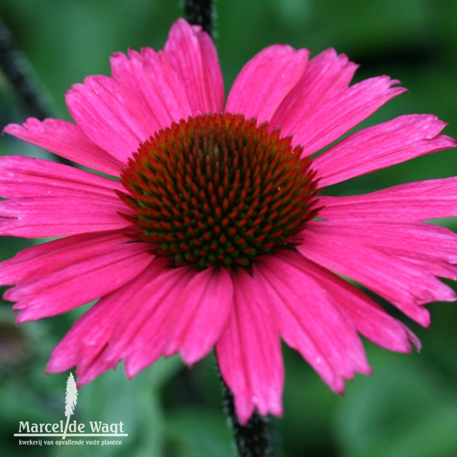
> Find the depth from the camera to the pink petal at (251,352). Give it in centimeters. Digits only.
17.6
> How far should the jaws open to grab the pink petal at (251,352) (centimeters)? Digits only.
1.3
